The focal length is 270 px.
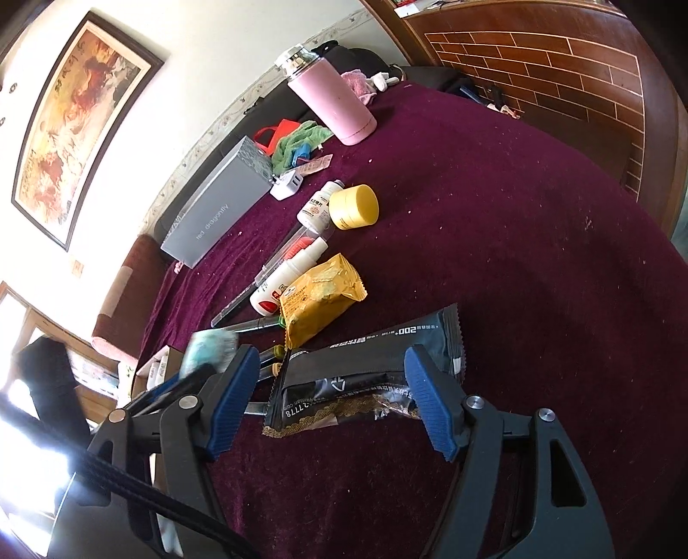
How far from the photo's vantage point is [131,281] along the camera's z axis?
1362 millimetres

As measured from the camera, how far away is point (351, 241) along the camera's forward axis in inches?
9.87

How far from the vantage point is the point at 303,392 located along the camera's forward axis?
0.150 m

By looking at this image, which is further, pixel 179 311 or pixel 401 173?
pixel 179 311

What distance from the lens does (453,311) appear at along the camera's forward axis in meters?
0.143

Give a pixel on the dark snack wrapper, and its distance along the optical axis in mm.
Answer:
[366, 379], 134 mm

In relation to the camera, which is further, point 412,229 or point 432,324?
point 412,229

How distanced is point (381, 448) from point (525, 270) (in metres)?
0.140

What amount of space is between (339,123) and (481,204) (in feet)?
0.837

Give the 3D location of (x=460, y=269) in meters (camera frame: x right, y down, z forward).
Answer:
(0.087, -0.008, 0.163)

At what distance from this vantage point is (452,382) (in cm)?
8.2

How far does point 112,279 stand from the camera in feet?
6.120

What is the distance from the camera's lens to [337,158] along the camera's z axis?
14.57 inches

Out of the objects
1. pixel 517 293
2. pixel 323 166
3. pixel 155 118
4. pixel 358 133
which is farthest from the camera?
pixel 155 118

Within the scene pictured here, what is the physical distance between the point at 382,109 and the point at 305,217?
249 millimetres

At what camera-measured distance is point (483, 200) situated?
17.3cm

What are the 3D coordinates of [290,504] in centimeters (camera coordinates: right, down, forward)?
(-3.0, 16.5, 14.4)

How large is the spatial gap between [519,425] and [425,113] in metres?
0.349
